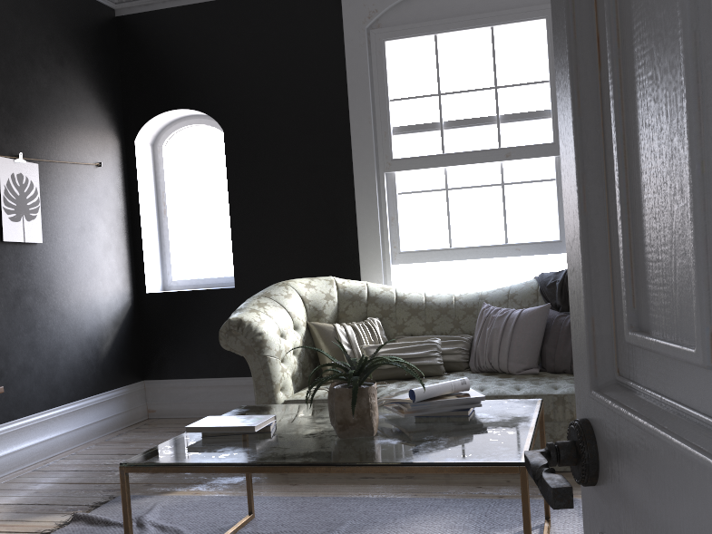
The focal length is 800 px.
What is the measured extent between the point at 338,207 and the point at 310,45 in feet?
4.31

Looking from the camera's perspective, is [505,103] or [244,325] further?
[505,103]

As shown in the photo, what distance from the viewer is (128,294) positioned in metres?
6.85

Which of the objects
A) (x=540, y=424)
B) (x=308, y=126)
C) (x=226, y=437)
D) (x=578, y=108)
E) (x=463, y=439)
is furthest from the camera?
(x=308, y=126)

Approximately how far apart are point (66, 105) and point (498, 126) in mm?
3288

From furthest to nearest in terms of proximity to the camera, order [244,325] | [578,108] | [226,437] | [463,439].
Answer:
1. [244,325]
2. [226,437]
3. [463,439]
4. [578,108]

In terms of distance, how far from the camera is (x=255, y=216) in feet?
21.9

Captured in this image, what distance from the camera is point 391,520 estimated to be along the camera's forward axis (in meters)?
3.74

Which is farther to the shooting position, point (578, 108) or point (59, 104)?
point (59, 104)

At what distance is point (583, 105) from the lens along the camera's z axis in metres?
0.90

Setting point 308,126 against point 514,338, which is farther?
point 308,126

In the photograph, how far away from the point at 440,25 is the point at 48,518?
4.30m

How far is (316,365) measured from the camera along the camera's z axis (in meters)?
5.53

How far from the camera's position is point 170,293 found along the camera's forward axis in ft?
22.6

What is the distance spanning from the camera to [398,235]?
629cm

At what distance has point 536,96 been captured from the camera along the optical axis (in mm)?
5947

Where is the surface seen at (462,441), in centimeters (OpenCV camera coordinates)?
(38, 62, 285)

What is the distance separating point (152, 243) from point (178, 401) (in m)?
1.40

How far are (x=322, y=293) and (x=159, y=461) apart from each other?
2.83 m

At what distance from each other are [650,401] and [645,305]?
92 mm

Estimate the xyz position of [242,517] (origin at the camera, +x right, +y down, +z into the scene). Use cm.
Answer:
(-56, 124, 396)

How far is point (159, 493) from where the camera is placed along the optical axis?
4.53 metres

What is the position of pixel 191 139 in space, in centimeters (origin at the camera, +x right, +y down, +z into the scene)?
(-145, -113, 718)
